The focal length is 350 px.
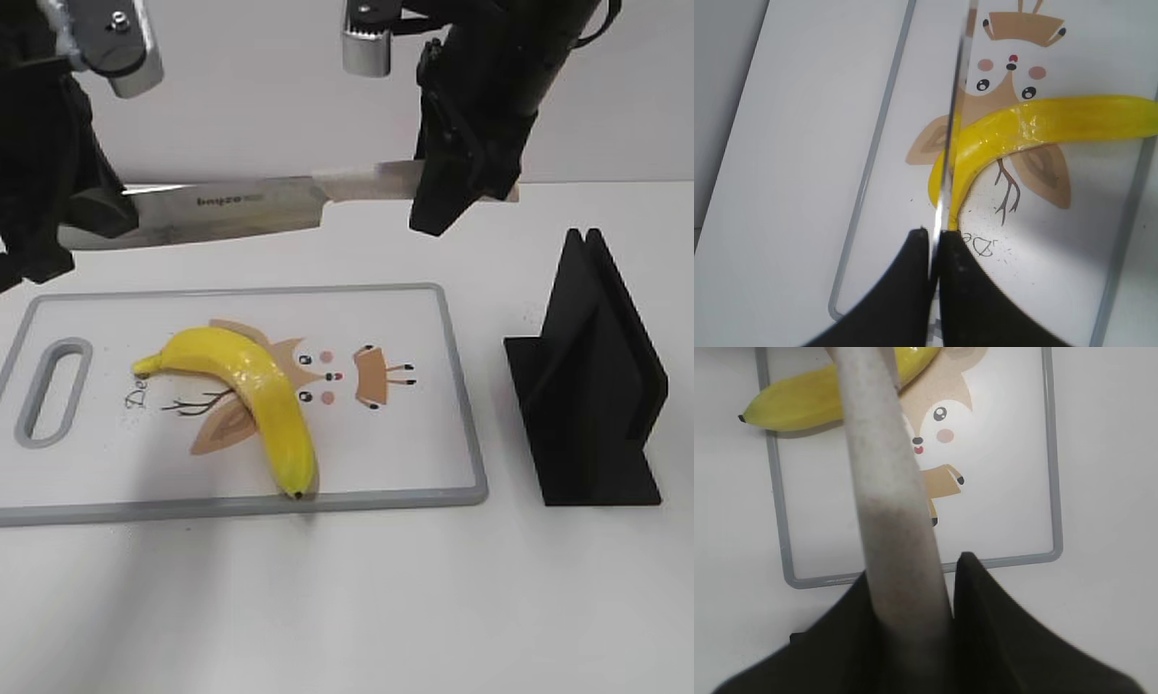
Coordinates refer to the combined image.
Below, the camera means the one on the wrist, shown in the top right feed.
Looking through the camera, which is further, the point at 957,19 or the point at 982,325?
the point at 957,19

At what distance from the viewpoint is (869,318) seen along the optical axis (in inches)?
2.73

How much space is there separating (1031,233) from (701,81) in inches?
14.33

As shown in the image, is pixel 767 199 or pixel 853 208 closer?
pixel 853 208

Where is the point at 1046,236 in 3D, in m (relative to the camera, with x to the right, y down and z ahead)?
(0.091, 0.056, 0.276)

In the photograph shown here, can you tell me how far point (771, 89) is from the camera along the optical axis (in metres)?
0.393

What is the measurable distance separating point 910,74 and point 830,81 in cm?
9.0

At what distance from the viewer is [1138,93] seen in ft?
0.865

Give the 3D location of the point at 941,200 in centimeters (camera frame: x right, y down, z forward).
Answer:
(1.1, 3.1, 29.2)

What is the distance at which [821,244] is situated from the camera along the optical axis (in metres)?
0.353

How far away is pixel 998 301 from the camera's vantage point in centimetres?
7.7

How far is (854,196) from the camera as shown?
0.343 m

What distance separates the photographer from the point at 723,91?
40.4 centimetres

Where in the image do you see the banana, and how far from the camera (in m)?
(1055, 119), 0.250 m

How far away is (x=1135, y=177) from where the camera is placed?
0.849 feet

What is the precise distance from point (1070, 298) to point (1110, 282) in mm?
31

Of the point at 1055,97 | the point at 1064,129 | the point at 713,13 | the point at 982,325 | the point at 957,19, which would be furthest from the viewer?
the point at 713,13

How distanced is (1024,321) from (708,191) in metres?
0.459
